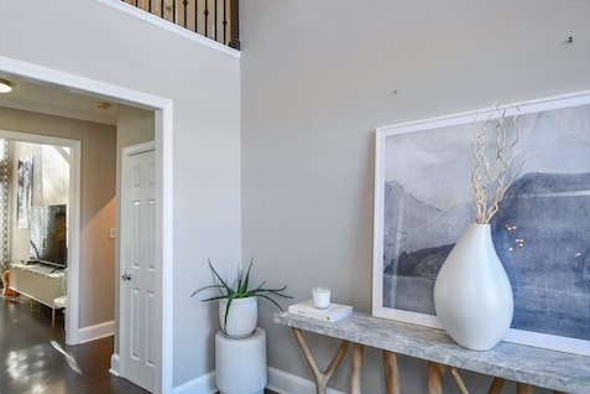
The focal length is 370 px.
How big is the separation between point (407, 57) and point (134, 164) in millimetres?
2426

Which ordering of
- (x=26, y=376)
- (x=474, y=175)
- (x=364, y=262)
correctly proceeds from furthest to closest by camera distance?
1. (x=26, y=376)
2. (x=364, y=262)
3. (x=474, y=175)

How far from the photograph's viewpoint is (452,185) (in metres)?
2.12

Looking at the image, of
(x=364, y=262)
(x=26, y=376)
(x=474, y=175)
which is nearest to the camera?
(x=474, y=175)

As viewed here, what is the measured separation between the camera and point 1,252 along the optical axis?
7.55 meters

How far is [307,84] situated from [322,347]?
1930 millimetres

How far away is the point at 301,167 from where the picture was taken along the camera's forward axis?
2832 millimetres

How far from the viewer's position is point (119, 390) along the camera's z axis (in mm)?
3006

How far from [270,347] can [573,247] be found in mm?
2158

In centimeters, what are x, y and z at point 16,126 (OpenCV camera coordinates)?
(-299, -75, 381)

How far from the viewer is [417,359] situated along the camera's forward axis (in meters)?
2.27

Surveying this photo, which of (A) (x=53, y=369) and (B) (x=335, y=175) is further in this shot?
(A) (x=53, y=369)

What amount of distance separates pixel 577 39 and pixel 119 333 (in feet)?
12.6

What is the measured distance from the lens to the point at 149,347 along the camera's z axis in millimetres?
3031

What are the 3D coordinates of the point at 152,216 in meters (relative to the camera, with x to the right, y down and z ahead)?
(-1.19, 0.15, 3.06)

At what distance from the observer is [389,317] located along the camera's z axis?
2250 millimetres

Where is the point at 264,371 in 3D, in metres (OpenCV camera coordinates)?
(-0.23, 1.26, 2.78)

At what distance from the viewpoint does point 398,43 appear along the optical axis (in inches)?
93.5

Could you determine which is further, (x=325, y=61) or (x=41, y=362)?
(x=41, y=362)

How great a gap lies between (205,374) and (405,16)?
2.93 meters

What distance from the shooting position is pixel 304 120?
111 inches

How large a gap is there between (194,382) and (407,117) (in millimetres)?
2425

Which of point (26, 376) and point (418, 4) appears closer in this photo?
point (418, 4)
